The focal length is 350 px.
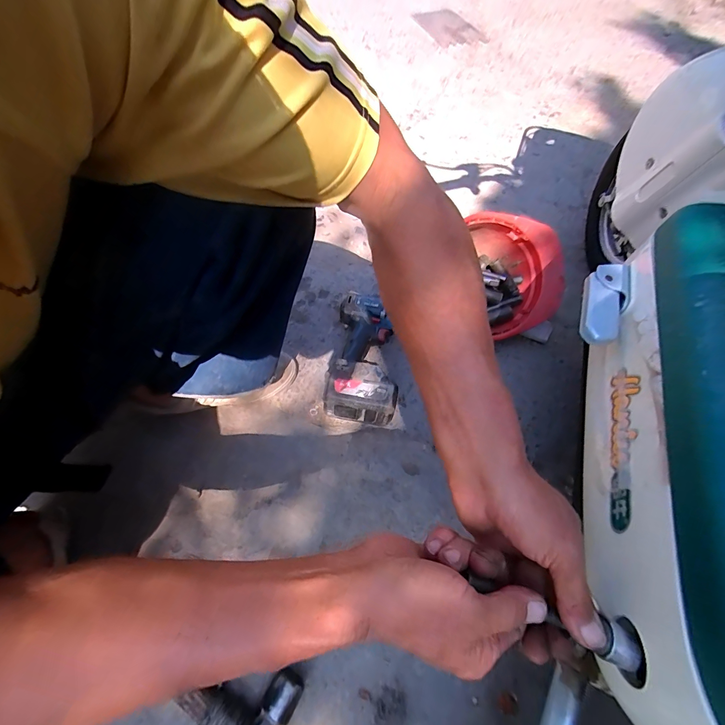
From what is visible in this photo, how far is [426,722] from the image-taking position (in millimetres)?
409

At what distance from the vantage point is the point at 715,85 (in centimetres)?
55.2

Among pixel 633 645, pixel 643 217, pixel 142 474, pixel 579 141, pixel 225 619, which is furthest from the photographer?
pixel 579 141

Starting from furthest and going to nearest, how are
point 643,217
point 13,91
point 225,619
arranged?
1. point 643,217
2. point 225,619
3. point 13,91

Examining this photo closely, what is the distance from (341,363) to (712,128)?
1.917ft

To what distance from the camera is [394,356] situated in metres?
0.647

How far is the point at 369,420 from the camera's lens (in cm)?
56.5

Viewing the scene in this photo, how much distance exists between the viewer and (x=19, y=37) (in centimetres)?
12.9

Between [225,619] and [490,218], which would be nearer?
[225,619]

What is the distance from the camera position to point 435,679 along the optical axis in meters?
0.426

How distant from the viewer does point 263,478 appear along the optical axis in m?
0.539

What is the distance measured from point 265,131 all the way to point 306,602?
28.1cm

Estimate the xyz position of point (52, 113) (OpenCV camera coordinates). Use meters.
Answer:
(-0.138, -0.110, 0.154)

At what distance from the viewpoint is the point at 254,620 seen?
0.212 m

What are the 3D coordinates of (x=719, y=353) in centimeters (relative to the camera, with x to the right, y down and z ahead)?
(29.0, -0.7, 28.0)

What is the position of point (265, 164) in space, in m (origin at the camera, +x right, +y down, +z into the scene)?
(-0.057, -0.116, 0.203)

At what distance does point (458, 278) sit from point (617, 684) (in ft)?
1.103

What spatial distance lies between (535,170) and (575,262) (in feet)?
1.154

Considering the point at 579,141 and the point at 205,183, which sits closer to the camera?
the point at 205,183

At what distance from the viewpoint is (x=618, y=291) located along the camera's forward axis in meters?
0.416

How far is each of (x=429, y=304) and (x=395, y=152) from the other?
122mm

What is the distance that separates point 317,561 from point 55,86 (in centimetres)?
29.5
